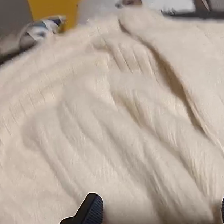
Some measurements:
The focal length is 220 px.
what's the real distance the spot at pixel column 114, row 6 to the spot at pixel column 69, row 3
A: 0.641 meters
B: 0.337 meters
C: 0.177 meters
B: 0.337 meters
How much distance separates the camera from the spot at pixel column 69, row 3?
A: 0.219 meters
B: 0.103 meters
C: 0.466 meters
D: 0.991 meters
D: 0.991 meters
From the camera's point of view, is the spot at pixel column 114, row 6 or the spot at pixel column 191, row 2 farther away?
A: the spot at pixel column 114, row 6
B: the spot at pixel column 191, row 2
A: the spot at pixel column 114, row 6
